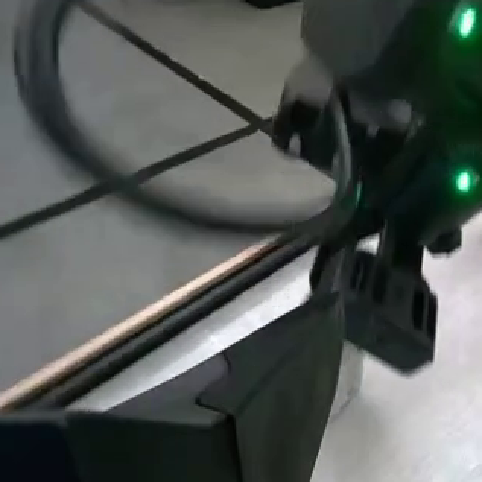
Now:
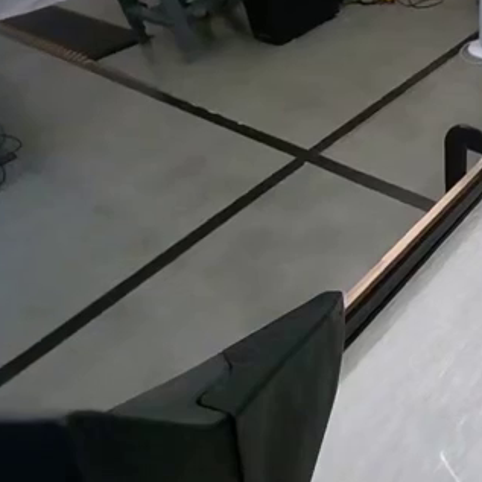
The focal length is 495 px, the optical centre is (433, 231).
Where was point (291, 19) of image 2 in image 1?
out of view
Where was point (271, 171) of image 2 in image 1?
[221, 132]
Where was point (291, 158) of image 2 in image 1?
[245, 124]
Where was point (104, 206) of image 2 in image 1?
[32, 130]
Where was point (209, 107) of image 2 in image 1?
[171, 53]
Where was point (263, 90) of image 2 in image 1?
[233, 50]
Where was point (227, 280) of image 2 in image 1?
[149, 233]
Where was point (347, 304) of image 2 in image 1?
[232, 266]
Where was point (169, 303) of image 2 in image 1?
[80, 244]
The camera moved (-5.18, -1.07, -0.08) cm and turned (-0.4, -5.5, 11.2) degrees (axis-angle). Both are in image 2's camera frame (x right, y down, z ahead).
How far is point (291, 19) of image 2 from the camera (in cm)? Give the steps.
In image 1: out of view, so can't triangulate
Estimated depth ~ 334.9 cm
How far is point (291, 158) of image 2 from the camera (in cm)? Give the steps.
In image 1: (245, 124)
Lens distortion: small
With the camera's turn undone = (245, 124) rotated by (0.4, 5.5, -11.2) degrees = (280, 157)
Disparity in x = 280 - 291 = -11 px
Pixels from centre = 280 - 433 = -153 px
Depth = (focal length * move right - pixels from centre * move ahead) / disparity = (495 * (-5.18) - (-153) * (-0.08)) / (-11) = (-2564.1 - 12.24) / (-11) = -2576.34 / (-11) = 234.2 cm
